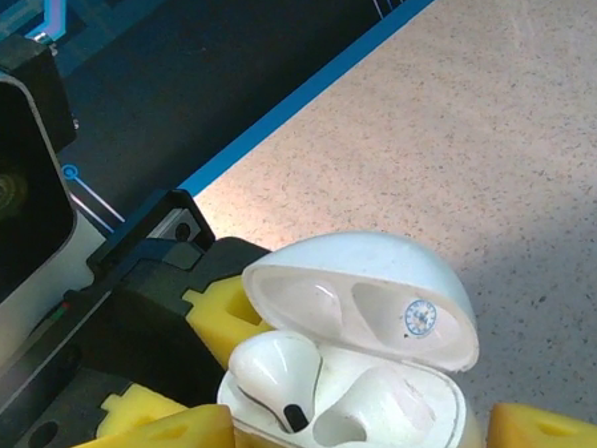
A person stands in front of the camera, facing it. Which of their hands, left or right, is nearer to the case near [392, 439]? Left.
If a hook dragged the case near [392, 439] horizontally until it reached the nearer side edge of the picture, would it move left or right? Right.
